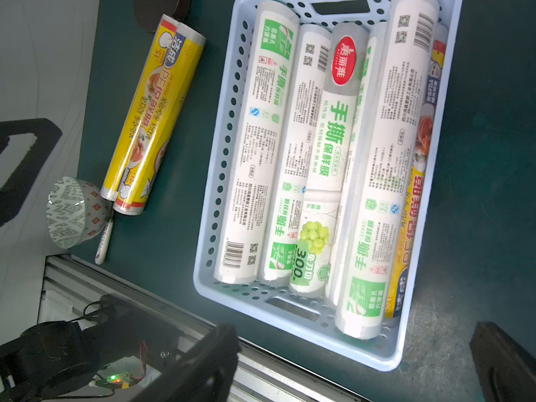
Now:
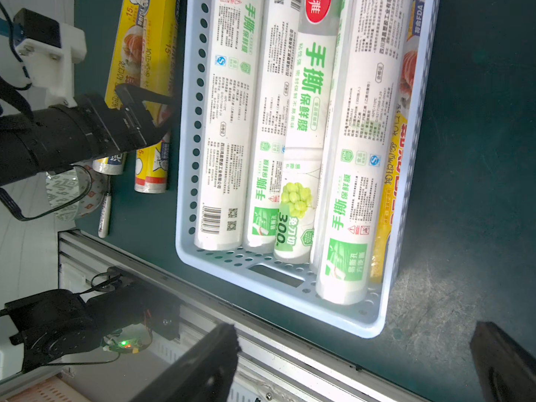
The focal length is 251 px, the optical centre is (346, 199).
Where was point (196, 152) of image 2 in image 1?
[220, 189]
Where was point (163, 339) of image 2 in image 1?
[156, 372]
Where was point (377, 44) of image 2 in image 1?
[399, 114]
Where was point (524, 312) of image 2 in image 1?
hidden
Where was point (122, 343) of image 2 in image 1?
[111, 378]
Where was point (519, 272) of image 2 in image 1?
[515, 309]
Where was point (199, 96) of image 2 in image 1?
[228, 139]
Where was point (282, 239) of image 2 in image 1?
[299, 274]
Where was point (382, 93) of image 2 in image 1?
[402, 153]
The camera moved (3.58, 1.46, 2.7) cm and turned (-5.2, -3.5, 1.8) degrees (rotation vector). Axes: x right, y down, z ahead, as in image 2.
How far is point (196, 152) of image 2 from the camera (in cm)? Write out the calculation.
Match in image 1: (220, 189)
Lens distortion: small
Corrected for the turn = (220, 189) rotated by (5.2, 3.5, -1.8) degrees = (237, 170)
Disparity in x = 237 − 196 = 41 px
Pixels from centre = 237 − 346 = -109 px
Depth = (focal length × move right − pixels from centre × move ahead) / disparity = (251 × 3.58 − (-109) × 2.7) / 41 = (898.58 − (-294.3)) / 41 = 1192.88 / 41 = 29.1 cm
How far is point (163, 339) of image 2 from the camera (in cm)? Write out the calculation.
Match in image 1: (156, 372)
Lens distortion: small, but non-square pixels can throw off triangulation
Depth ≈ 44.3 cm
